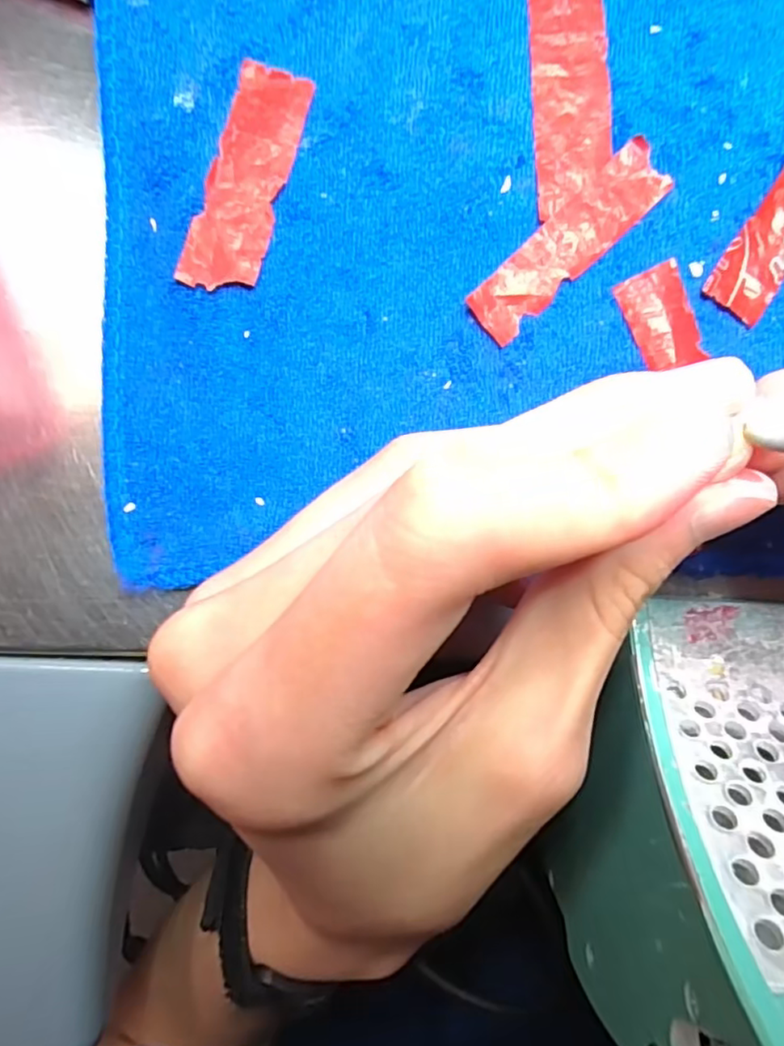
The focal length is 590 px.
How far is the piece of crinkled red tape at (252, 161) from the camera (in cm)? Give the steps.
Opposite edges: (283, 70), (211, 291)
True size ≈ 5.9 cm
Size in pixels = √((283 − 211)² + (291 − 70)²) = 232 px
Distance from the camera = focal length × true size / size in pixels = 590 × 5.9 / 232 = 15.0 cm
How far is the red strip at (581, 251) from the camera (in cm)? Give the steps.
Opposite edges: (481, 326), (651, 164)
True size ≈ 6.0 cm
Size in pixels = √((651 − 481)² + (326 − 164)²) = 235 px
Distance from the camera = focal length × true size / size in pixels = 590 × 6.0 / 235 = 15.1 cm
